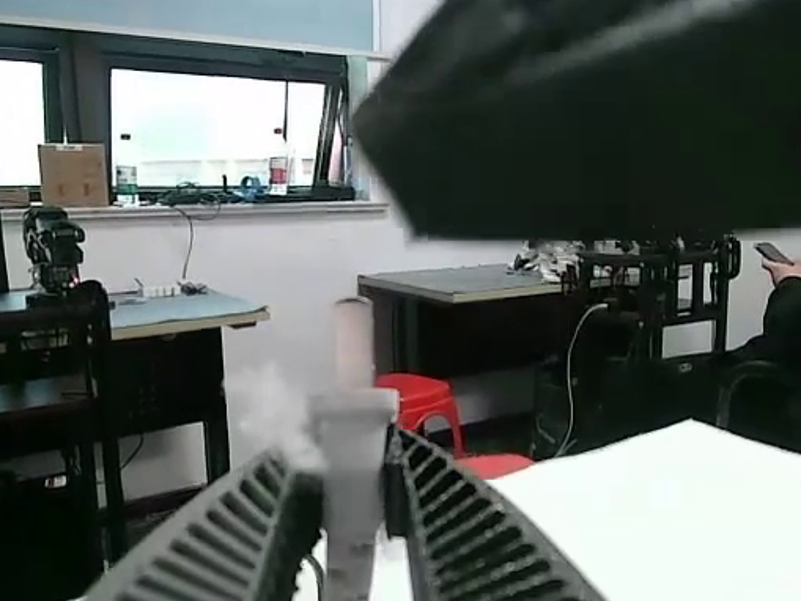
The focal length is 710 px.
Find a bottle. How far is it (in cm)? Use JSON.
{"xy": [128, 165], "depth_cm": 172.3}
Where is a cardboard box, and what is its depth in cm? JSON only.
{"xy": [74, 173], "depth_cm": 155.9}
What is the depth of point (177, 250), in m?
1.71
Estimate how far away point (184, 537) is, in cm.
9.6
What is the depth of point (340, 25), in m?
1.83
